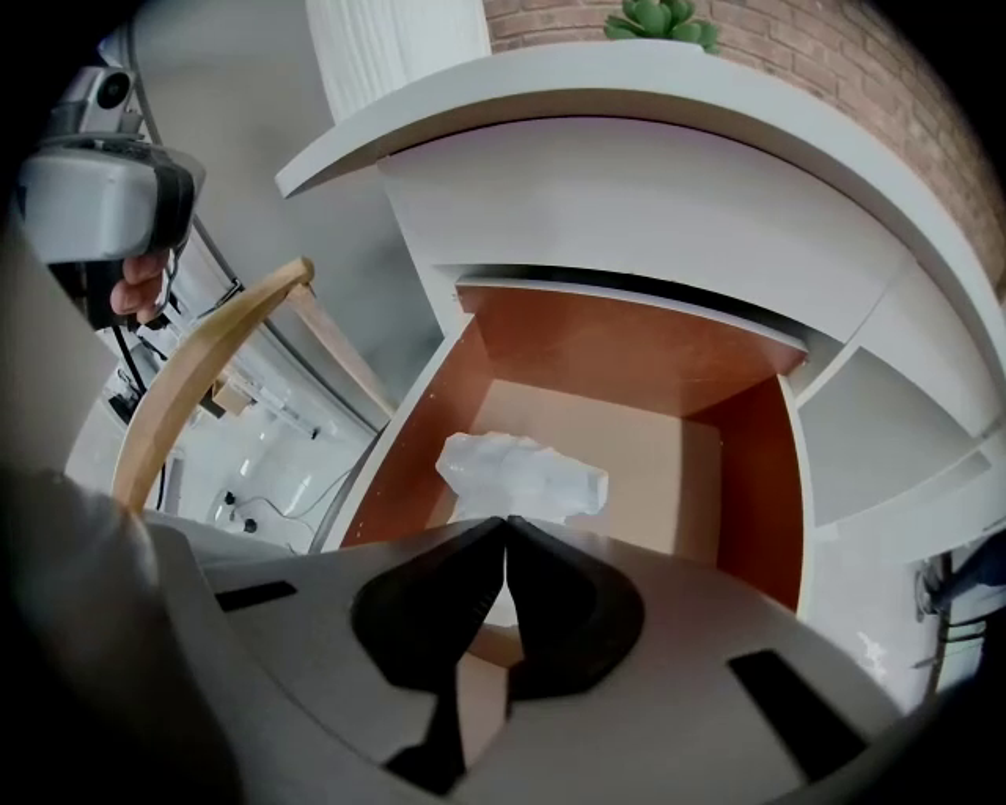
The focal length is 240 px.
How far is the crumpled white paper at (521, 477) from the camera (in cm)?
13.8
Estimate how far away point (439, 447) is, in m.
0.205
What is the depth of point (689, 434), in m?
0.219
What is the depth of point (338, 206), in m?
0.373
